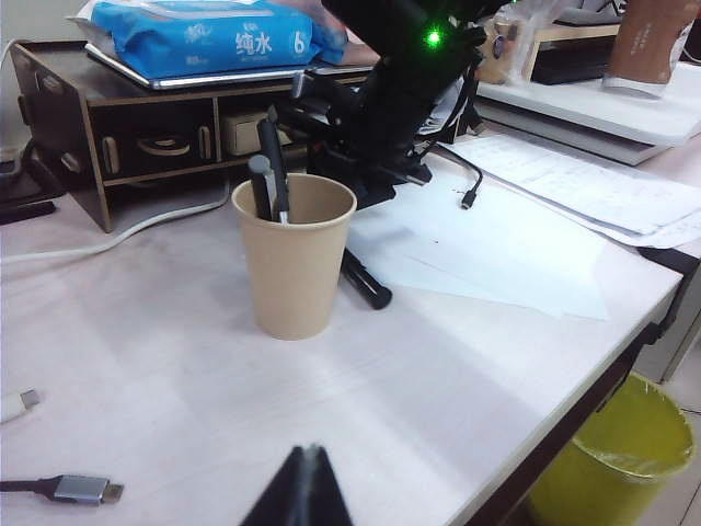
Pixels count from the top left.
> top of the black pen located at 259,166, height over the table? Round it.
5 inches
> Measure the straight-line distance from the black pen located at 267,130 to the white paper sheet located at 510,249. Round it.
10 inches
